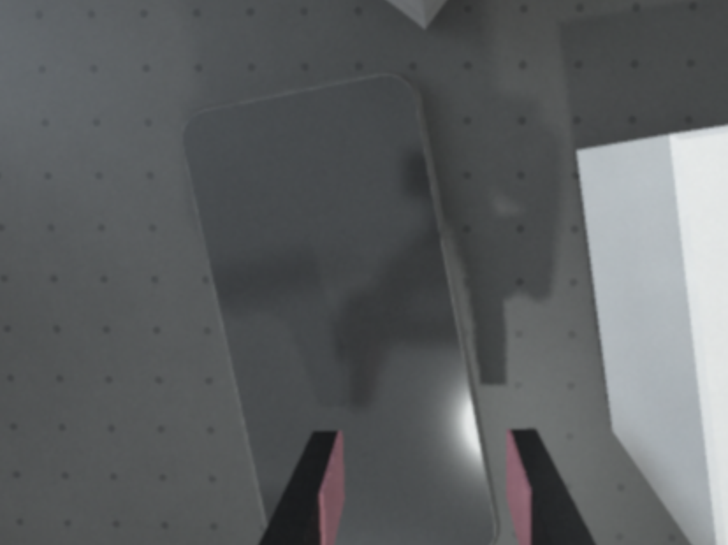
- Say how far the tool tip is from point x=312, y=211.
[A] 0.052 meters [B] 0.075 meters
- B
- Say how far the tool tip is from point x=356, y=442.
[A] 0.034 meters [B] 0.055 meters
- A
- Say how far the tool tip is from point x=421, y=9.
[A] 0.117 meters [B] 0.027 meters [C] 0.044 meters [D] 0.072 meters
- A
